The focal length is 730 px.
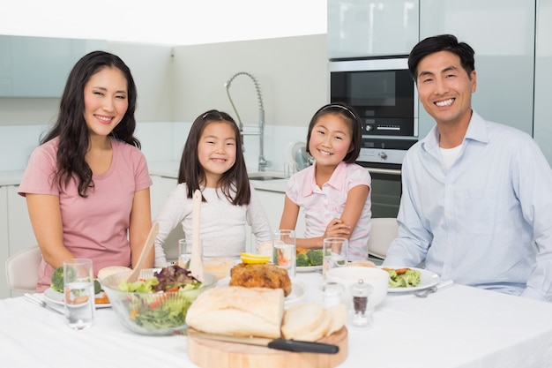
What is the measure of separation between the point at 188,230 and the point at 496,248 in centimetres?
109

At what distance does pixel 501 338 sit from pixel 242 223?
1.36 meters

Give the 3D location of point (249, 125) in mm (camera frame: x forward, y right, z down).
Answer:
(5004, -184, -399)

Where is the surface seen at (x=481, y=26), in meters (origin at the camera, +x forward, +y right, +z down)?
(3.22, 0.91, -0.70)

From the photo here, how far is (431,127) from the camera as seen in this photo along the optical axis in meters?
3.49

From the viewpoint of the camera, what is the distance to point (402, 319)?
1.65 meters

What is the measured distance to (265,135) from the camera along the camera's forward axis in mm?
4895

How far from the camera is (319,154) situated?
2.77 m

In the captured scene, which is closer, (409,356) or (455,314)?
(409,356)

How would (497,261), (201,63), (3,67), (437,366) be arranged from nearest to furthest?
(437,366) → (497,261) → (3,67) → (201,63)

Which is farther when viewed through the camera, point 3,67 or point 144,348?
point 3,67

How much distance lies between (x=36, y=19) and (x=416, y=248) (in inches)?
140

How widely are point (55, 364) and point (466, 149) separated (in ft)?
5.00

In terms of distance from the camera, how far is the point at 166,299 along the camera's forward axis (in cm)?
146

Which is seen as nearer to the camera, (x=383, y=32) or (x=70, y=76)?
(x=70, y=76)

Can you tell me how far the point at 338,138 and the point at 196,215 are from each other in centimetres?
120

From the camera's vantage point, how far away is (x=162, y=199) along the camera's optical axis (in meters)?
4.87

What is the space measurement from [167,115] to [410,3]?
104 inches

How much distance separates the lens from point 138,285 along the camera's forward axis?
1513 millimetres

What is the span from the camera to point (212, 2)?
17.9ft

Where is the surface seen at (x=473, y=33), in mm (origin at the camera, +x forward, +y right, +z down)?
(3258, 880, -669)

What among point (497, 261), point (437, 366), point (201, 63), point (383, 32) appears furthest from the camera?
point (201, 63)

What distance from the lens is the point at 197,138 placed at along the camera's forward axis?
8.95 ft
